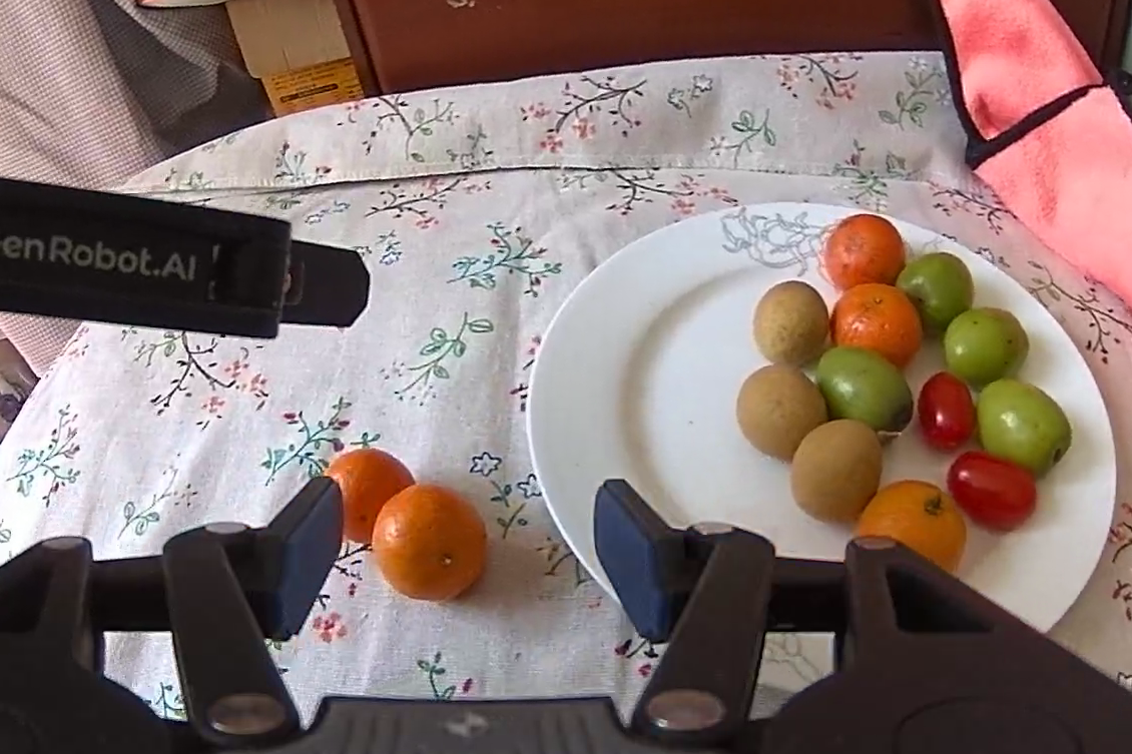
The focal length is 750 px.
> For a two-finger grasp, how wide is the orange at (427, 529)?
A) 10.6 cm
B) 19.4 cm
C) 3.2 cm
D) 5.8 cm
C
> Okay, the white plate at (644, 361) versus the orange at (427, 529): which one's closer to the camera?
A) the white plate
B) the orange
B
